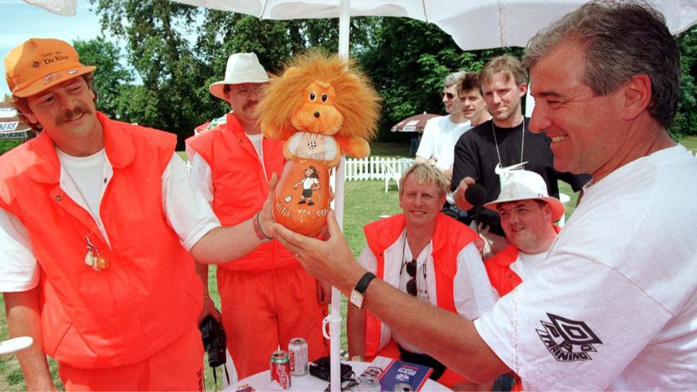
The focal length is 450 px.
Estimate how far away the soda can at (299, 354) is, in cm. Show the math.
Edge pixels: (297, 337), (298, 376)
Physical size ≈ 18.6 cm
Size in pixels = √((298 - 297)² + (376 - 337)²) = 39 px
Distance = focal length × physical size / size in pixels = 450 × 18.6 / 39 = 214.6 cm
